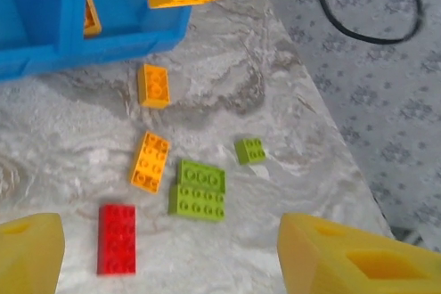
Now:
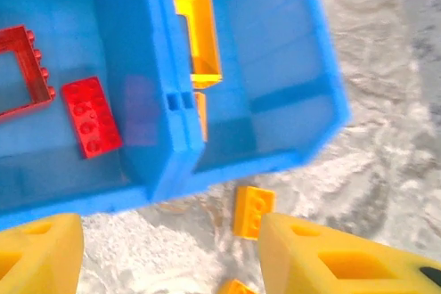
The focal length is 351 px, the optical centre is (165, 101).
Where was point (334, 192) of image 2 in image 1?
[220, 79]
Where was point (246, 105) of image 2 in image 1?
[132, 16]
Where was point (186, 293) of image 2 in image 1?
[109, 150]
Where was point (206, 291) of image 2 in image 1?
[126, 148]
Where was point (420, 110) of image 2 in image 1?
[276, 24]
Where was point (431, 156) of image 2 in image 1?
[292, 55]
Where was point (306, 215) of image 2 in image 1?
[199, 94]
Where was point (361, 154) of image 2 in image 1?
[236, 53]
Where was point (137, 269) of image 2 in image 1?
[63, 132]
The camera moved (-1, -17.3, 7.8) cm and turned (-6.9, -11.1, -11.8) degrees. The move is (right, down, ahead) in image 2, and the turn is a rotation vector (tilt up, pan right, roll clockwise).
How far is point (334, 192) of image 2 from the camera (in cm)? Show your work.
In image 1: (220, 79)
Lens distortion: small
Corrected for the turn = (220, 79) rotated by (6.9, 11.1, 11.8) degrees = (302, 54)
Disparity in y = 54 − 192 = -138 px
Pixels from centre = 54 − 101 = -47 px
Depth = (focal length × move down − pixels from centre × move ahead) ÷ disparity = (351 × (-17.3) − (-47) × 7.8) ÷ (-138) = (-6072.3 − (-366.6)) ÷ (-138) = -5705.7 ÷ (-138) = 41.3 cm
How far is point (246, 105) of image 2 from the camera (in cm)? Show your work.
In image 1: (132, 16)
Lens distortion: small
Corrected for the turn = (132, 16) rotated by (6.9, 11.1, 11.8) degrees = (223, -29)
Disparity in y = -29 − 105 = -134 px
Pixels from centre = -29 − 101 = -130 px
Depth = (focal length × move down − pixels from centre × move ahead) ÷ disparity = (351 × (-17.3) − (-130) × 7.8) ÷ (-134) = (-6072.3 − (-1014)) ÷ (-134) = -5058.3 ÷ (-134) = 37.7 cm
